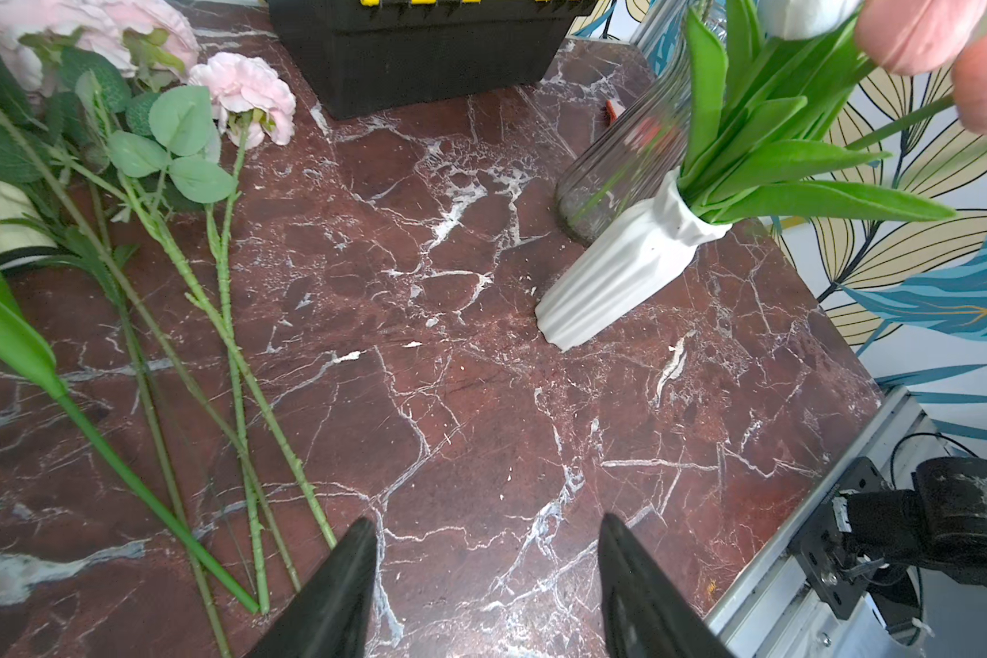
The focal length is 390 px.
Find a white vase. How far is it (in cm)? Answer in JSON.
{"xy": [642, 253], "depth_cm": 27.0}
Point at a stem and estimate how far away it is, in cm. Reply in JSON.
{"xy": [120, 275], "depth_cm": 23.7}
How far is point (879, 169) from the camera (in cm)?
56.9
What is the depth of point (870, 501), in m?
0.40
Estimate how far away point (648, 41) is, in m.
0.78
